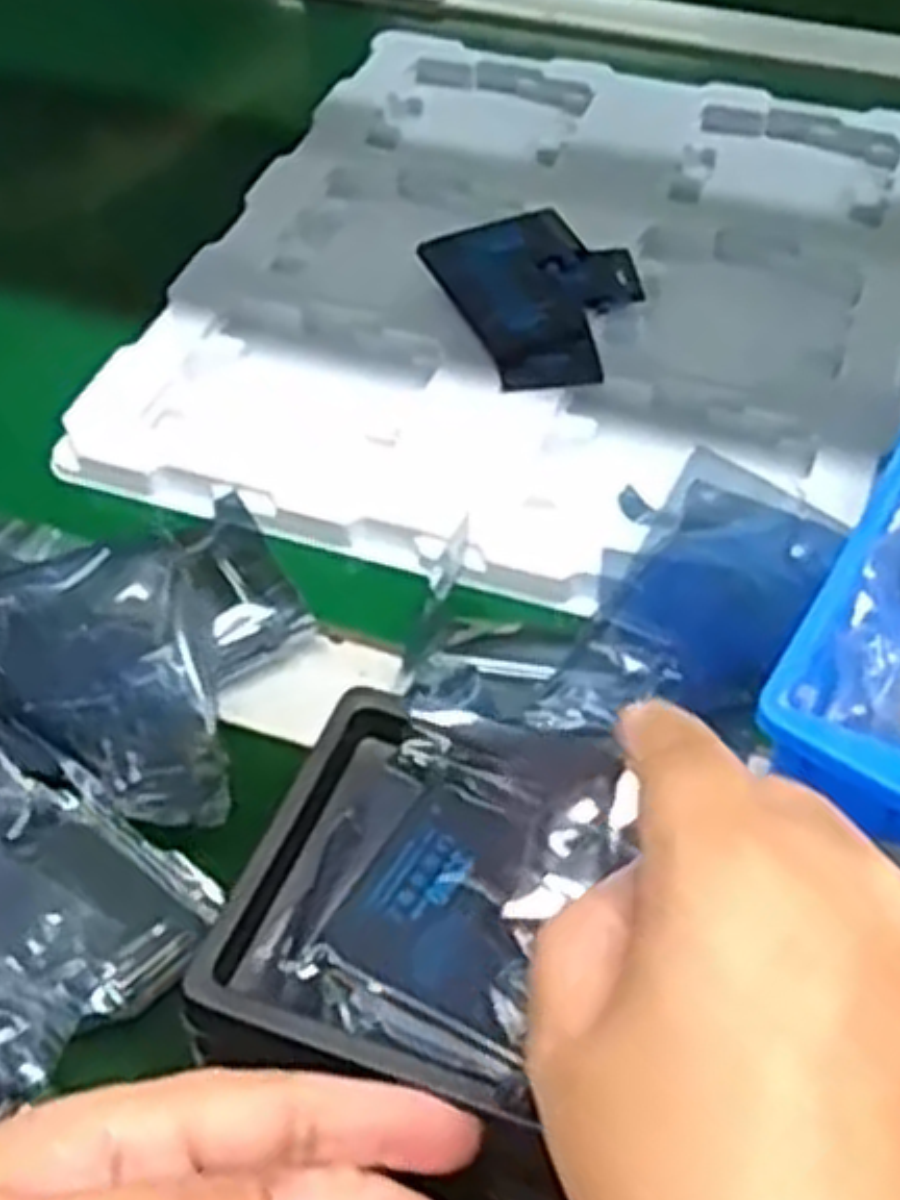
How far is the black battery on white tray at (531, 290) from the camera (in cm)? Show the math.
Edge pixels: (421, 262), (634, 264)
Physical span ≈ 8.1 cm
Span in the image = sqrt((634 - 421)^2 + (264 - 262)^2) = 213 px
Focal length ≈ 1430 px
Distance = focal length * physical span / span in the image = 1430 * 8.1 / 213 = 54.4 cm
